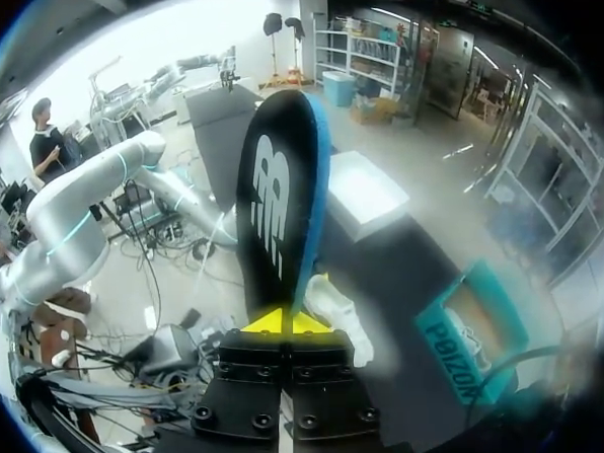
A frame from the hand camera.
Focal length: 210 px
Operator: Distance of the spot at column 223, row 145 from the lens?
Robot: 1.19m
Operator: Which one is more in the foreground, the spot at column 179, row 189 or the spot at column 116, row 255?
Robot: the spot at column 179, row 189
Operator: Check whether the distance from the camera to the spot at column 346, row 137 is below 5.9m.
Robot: yes
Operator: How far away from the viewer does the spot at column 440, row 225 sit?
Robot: 1.84m
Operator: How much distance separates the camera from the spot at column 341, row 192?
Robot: 0.77m
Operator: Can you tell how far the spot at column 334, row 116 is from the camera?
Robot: 3.24m
